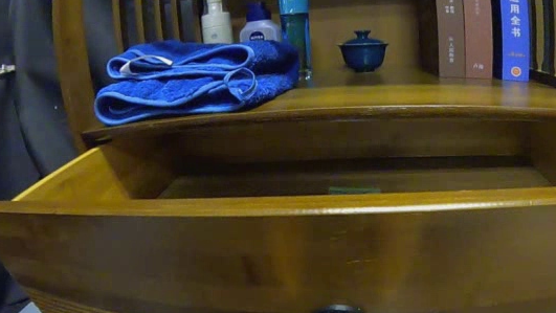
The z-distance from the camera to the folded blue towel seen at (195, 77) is 11.5 in.
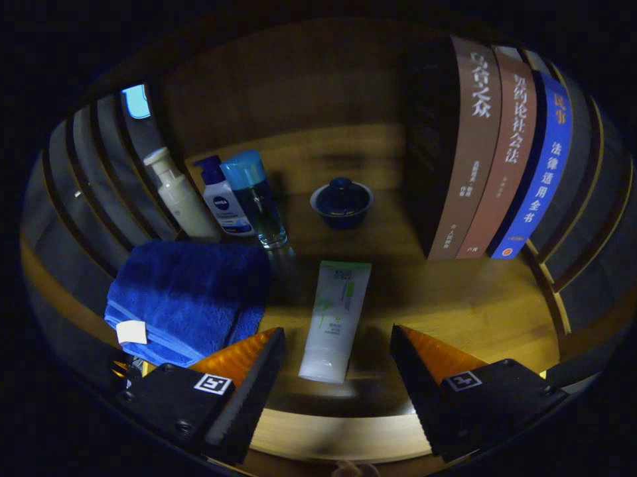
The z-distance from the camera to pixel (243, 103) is 9.4 in.
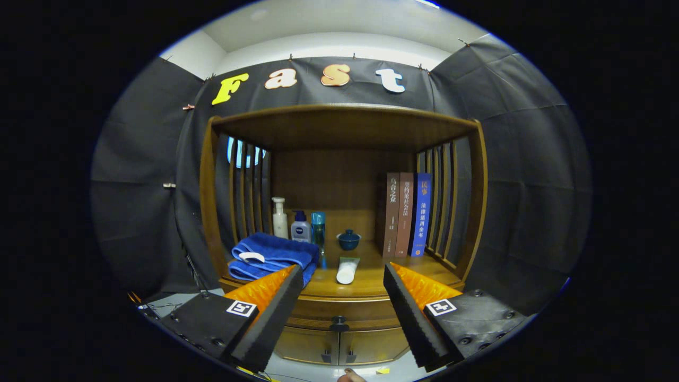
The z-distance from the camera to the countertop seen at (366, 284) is 12.6 in.
